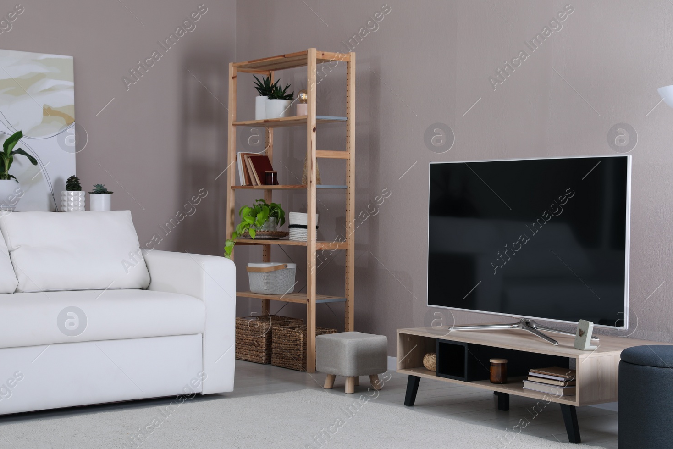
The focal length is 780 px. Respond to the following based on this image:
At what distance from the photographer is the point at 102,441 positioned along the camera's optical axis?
280 centimetres

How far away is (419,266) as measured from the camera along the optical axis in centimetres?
424

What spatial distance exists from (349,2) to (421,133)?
1.05 metres

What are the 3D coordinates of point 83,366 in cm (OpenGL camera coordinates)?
(-106, -59, -326)

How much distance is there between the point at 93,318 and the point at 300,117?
1.73m

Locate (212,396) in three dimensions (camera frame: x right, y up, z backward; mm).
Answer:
(-588, -810, -3671)

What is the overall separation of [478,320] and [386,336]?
2.43 ft

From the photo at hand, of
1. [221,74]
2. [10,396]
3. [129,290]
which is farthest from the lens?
[221,74]

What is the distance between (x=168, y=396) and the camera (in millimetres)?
3615

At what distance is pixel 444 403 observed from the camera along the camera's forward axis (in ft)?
11.5

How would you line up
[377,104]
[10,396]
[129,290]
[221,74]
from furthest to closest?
1. [221,74]
2. [377,104]
3. [129,290]
4. [10,396]

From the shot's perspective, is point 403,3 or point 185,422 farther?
point 403,3

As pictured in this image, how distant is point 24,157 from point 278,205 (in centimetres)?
153

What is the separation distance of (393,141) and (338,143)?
500 millimetres

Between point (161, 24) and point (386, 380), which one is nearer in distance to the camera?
point (386, 380)

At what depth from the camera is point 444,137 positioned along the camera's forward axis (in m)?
4.11

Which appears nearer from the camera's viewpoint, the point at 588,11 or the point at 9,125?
the point at 588,11

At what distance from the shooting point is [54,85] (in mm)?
4789

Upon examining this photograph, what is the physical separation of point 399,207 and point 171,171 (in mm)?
1815

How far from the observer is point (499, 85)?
3828mm

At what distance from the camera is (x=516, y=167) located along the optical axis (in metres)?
3.22

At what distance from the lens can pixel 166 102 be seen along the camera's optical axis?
534 centimetres

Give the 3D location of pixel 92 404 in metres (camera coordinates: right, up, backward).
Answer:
(-1.06, -0.78, -3.37)
